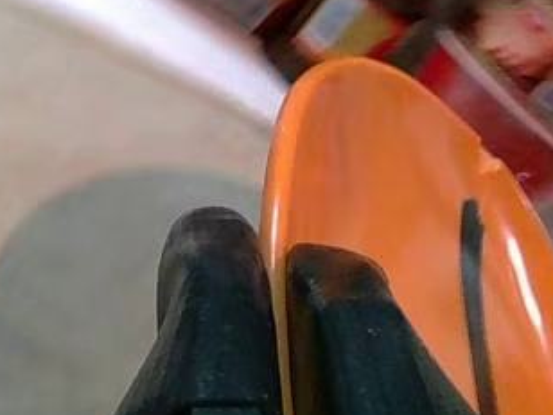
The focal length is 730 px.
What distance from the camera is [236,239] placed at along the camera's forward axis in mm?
90

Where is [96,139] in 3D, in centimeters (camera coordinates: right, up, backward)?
(-6.6, 2.5, -26.0)

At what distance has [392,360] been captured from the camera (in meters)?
0.07

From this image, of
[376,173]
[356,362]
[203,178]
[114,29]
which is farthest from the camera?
[114,29]

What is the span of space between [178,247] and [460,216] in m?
0.15

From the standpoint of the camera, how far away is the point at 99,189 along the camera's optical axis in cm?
23.9

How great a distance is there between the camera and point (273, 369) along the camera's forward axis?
69 millimetres

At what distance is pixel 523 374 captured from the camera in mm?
238

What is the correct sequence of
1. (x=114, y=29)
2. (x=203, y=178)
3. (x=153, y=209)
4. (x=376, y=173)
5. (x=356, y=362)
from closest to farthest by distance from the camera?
(x=356, y=362), (x=376, y=173), (x=153, y=209), (x=203, y=178), (x=114, y=29)

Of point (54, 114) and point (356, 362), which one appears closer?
point (356, 362)

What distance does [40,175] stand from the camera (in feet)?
0.73

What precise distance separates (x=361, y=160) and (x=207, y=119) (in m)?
0.17

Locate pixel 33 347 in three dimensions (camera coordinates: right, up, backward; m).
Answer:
(-0.060, -0.034, -0.172)

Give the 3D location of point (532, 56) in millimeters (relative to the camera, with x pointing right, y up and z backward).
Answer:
(149, 88, -438)

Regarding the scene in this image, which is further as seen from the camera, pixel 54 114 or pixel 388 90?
pixel 54 114

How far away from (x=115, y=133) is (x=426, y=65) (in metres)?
0.24

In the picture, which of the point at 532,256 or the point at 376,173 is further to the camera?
the point at 532,256

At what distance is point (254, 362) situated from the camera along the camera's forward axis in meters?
0.07

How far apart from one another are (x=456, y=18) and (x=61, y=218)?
1.159 ft

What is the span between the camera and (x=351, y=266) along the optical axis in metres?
0.09

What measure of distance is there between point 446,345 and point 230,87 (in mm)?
229

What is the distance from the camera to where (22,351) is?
169mm

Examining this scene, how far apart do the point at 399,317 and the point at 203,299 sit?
0.067 ft
